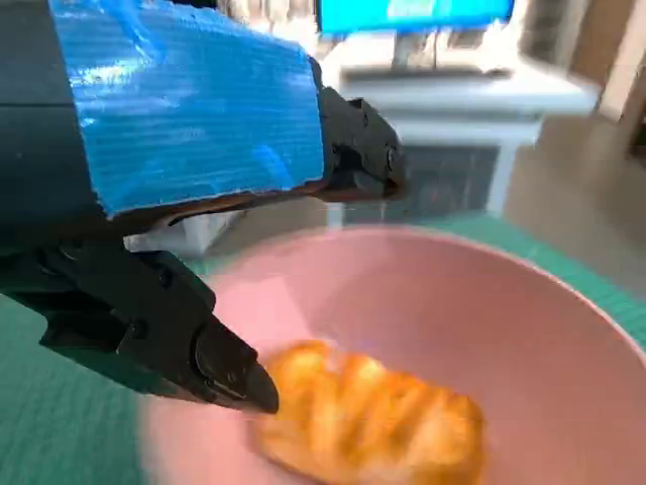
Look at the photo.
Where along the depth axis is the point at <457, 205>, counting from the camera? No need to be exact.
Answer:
115 centimetres
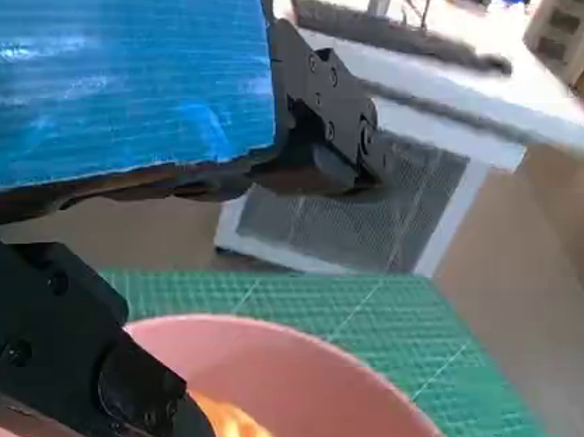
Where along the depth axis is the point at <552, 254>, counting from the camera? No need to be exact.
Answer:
218 centimetres
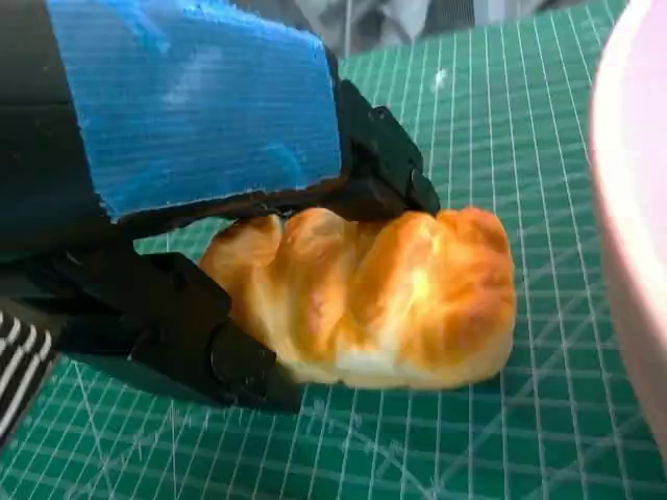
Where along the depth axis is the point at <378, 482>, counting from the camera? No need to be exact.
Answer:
12 centimetres
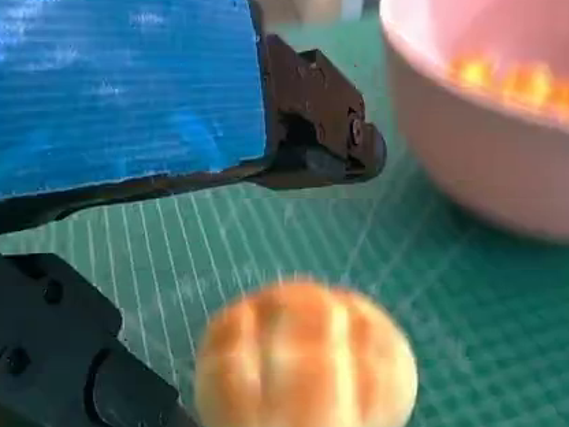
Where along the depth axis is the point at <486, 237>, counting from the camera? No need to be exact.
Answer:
28 centimetres
